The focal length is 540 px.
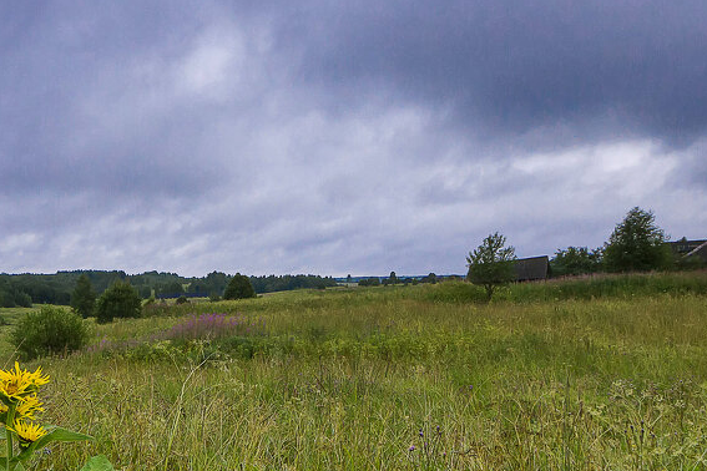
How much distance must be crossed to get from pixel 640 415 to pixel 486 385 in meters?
2.79

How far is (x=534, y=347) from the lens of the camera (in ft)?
32.0

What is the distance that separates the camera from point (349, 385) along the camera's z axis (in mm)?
5785

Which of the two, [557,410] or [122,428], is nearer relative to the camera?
[122,428]

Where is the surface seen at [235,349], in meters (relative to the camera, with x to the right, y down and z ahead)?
(-2.18, 2.07, 9.27)

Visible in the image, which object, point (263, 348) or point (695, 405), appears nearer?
point (695, 405)

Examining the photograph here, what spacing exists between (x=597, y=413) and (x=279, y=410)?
2393 mm

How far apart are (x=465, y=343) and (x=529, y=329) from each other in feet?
7.80

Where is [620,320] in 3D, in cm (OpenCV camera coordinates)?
(541, 195, 1302)

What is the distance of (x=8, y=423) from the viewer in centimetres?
92

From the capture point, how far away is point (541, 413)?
4.50m

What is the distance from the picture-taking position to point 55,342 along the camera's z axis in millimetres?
12474

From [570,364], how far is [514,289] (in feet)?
53.6

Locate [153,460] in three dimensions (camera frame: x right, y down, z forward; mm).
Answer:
(-1095, 1234, 2683)

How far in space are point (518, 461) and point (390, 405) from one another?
1726 mm

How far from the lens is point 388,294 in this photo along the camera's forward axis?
27.1 meters

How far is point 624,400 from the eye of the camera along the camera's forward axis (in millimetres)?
4351

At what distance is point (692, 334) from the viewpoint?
1106cm

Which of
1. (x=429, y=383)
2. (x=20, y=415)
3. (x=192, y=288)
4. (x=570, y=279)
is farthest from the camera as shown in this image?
(x=192, y=288)

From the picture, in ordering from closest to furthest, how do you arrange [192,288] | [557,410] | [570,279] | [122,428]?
[122,428] < [557,410] < [570,279] < [192,288]

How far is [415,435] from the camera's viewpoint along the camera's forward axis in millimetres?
3672

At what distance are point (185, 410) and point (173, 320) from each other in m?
15.1

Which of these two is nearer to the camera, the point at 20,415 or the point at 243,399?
the point at 20,415
